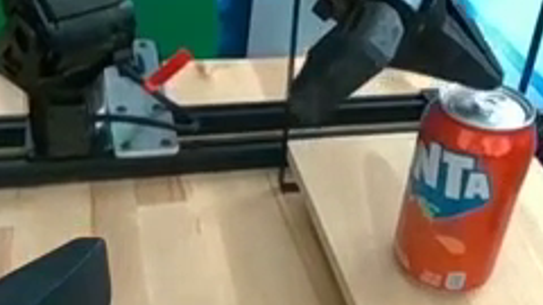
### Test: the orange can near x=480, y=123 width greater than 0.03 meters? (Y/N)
Y

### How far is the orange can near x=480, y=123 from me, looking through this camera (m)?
0.397 meters

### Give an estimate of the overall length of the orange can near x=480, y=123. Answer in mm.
123 millimeters

